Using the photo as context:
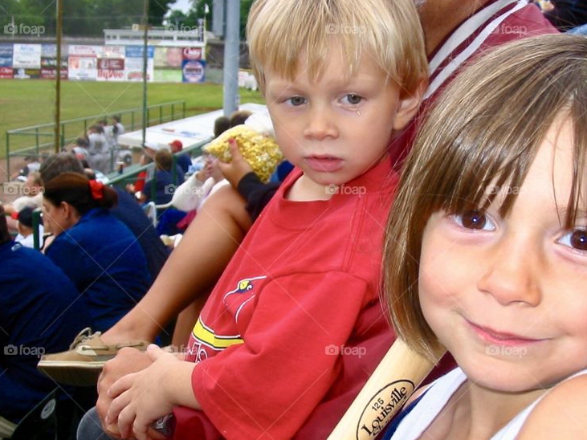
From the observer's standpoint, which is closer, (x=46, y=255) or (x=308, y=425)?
(x=308, y=425)

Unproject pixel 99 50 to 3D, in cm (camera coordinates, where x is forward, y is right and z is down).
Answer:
(844, -214, -188)

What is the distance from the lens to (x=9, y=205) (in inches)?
285

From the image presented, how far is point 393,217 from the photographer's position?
103cm

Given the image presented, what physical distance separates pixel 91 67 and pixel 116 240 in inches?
185

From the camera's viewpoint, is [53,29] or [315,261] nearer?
[315,261]

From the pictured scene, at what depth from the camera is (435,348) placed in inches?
41.8

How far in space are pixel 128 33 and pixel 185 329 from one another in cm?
697

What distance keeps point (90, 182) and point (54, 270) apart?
2.65 ft

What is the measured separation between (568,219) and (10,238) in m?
3.79

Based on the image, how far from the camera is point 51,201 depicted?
4.83 meters

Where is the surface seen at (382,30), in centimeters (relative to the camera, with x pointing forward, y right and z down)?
(133, 16, -34)

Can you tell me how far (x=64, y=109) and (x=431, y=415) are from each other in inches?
278

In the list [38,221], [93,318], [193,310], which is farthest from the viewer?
[38,221]

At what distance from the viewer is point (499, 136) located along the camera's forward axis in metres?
0.85

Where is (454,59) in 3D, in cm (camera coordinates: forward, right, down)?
(149, 32, -32)

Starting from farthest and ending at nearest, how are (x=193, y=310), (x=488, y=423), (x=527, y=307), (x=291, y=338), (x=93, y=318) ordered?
1. (x=93, y=318)
2. (x=193, y=310)
3. (x=291, y=338)
4. (x=488, y=423)
5. (x=527, y=307)

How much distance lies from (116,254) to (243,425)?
344 centimetres

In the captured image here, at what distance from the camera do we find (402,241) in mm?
1022

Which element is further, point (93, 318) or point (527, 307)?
point (93, 318)

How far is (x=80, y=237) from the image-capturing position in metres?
4.51

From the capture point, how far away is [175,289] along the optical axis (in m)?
1.92

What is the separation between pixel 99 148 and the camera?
963cm
